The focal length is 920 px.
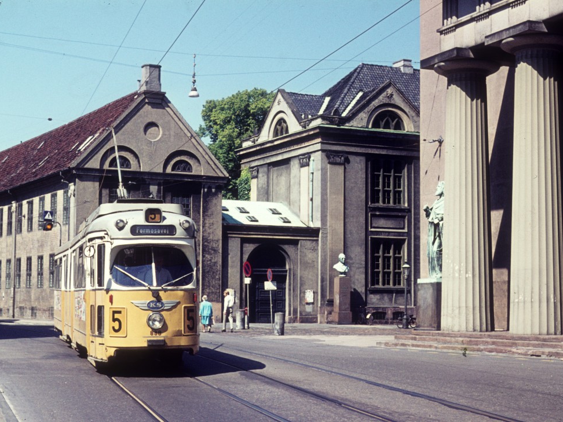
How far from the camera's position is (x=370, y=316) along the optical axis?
49.8 m

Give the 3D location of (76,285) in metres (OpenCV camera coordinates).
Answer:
(-4.47, 1.63, 20.23)

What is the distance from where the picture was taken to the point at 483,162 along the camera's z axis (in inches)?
1075

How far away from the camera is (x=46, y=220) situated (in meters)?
48.4

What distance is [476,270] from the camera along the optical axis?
2671 centimetres

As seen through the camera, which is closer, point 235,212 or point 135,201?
point 135,201

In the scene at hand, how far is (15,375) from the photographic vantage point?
659 inches

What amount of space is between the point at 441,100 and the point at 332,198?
56.8 feet

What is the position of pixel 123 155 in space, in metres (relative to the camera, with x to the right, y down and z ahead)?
(-8.52, -2.99, 49.79)

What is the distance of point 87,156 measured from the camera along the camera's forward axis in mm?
48882

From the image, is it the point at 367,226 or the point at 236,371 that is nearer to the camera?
the point at 236,371

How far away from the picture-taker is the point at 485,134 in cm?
2749

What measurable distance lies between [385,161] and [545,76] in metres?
27.2

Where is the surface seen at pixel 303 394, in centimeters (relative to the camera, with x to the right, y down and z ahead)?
(33, 274, 1376)

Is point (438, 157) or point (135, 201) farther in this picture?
point (438, 157)

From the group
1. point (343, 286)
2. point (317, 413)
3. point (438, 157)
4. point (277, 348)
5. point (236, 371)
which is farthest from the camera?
point (343, 286)

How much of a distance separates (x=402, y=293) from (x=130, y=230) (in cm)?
3706

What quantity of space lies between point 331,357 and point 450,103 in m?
9.90

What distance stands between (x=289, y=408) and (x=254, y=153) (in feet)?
149

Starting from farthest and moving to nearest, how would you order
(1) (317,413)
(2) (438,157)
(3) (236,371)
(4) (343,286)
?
(4) (343,286) → (2) (438,157) → (3) (236,371) → (1) (317,413)

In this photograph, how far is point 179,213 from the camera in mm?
17131

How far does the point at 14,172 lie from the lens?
204 ft

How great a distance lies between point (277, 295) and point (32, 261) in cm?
1581
